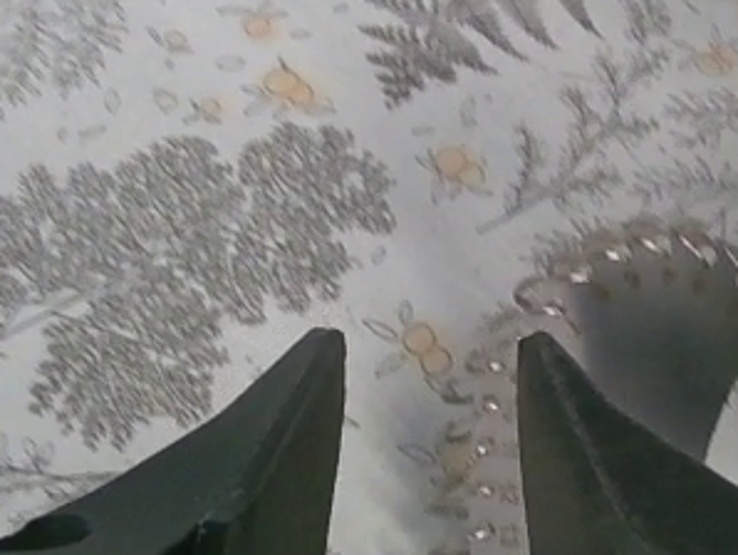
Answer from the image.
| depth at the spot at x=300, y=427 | 11 centimetres. |
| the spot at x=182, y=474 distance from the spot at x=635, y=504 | 4 centimetres. |
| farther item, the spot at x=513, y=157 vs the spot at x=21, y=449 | The spot at x=513, y=157. |
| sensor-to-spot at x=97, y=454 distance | 25 centimetres. |
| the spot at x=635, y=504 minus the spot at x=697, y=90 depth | -24 centimetres. |
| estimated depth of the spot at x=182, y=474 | 9 centimetres. |
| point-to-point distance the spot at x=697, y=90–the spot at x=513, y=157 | 7 centimetres. |
